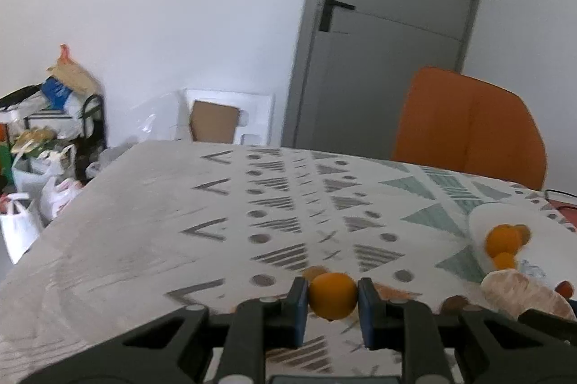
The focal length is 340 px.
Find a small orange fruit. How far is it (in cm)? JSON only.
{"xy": [332, 292], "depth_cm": 13.5}
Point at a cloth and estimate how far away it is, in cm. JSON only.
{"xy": [181, 223], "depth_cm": 29.3}
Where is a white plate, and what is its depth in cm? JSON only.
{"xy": [555, 256], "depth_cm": 35.1}
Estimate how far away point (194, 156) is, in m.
0.422
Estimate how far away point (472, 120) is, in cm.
80.4
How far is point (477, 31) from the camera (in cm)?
147.0
